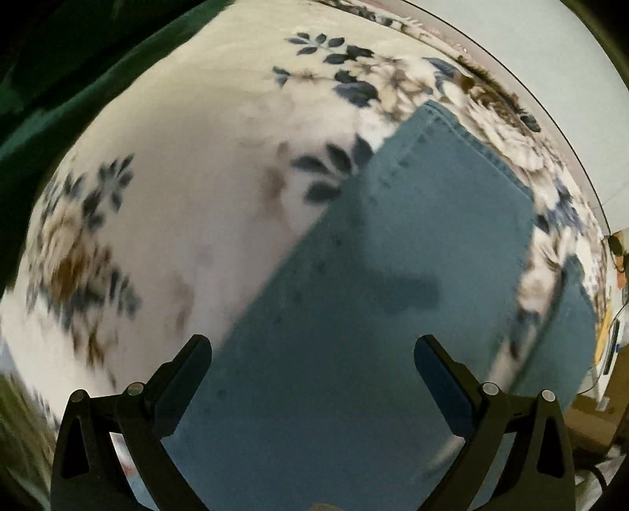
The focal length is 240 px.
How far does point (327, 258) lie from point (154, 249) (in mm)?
134

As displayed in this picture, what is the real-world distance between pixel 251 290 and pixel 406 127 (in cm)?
19.8

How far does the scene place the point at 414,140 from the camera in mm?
184

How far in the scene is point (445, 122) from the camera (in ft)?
0.624

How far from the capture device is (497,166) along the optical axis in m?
0.191

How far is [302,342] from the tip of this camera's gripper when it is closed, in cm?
3.3

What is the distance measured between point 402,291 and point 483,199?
0.437ft

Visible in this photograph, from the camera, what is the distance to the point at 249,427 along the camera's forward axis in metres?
0.144

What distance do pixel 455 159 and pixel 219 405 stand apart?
295 mm

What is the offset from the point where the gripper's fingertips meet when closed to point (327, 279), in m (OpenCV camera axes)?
(0.009, -0.027, 0.035)

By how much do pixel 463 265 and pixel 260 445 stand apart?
0.220 m

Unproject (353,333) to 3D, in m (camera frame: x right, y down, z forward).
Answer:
(0.028, 0.047, 0.161)

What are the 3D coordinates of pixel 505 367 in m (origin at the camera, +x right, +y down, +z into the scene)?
(0.212, 0.113, 0.182)

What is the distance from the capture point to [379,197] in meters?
0.174

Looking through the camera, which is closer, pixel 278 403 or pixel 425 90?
pixel 278 403

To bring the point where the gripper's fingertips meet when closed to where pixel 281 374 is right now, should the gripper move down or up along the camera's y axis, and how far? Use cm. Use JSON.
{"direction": "down", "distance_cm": 3.9}

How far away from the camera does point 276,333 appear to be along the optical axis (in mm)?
157

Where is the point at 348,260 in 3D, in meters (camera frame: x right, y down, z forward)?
(0.025, -0.003, 0.167)

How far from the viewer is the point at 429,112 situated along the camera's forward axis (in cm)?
19.0

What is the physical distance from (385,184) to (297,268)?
0.310ft

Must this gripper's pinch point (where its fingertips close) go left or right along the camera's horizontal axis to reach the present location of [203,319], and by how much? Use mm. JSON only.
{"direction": "left", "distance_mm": 80}

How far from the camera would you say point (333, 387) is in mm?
153

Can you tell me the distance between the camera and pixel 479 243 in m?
0.181
